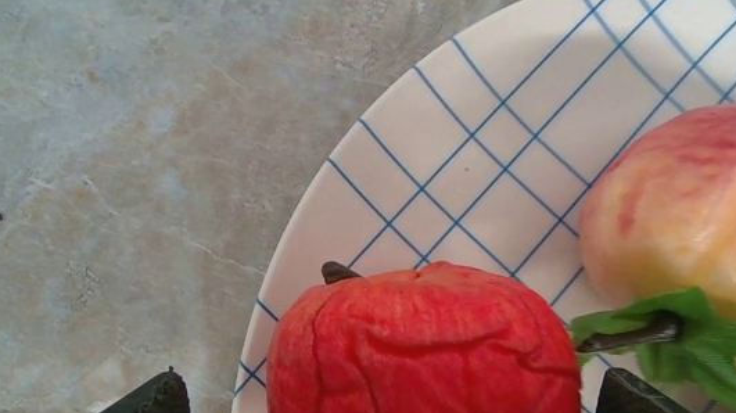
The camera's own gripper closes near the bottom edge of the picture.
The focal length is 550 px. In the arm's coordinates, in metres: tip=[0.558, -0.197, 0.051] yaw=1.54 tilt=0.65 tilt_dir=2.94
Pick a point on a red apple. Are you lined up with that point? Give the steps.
Red apple: pixel (422, 412)
Going straight down, the gripper lands at: (392, 400)
Offset right in the picture ≈ 0.002 m
Offset up in the picture ≈ 0.001 m
Picture right, in the arm's axes = (cos(yaw), sin(yaw)) = (cos(1.54), sin(1.54)) = (0.031, 1.000)
Picture up, in the arm's axes = (-sin(yaw), cos(yaw)) = (-1.000, 0.031)
Move = offset right × picture right + offset up × picture up = 0.002 × (0.031, 1.000) + 0.001 × (-1.000, 0.031) = (-0.001, 0.002) m
Target = tip + move = (0.558, -0.197) + (-0.001, 0.002) = (0.557, -0.195) m
Length of the move = √((-0.001)² + 0.002²) = 0.002 m
Lined up (within 0.02 m)? 0.002 < 0.02, so yes
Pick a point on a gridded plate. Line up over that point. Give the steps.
Gridded plate: pixel (498, 142)
Going straight down, the gripper lands at: (392, 400)
Offset right in the picture ≈ 0.033 m
Offset up in the picture ≈ 0.058 m
Picture right, in the arm's axes = (cos(yaw), sin(yaw)) = (cos(1.54), sin(1.54)) = (0.031, 1.000)
Picture up, in the arm's axes = (-sin(yaw), cos(yaw)) = (-1.000, 0.031)
Move = offset right × picture right + offset up × picture up = 0.033 × (0.031, 1.000) + 0.058 × (-1.000, 0.031) = (-0.057, 0.035) m
Target = tip + move = (0.558, -0.197) + (-0.057, 0.035) = (0.501, -0.162) m
Length of the move = √((-0.057)² + 0.035²) = 0.067 m
Lined up before the move (within 0.02 m)? 0.067 ≥ 0.02, so no
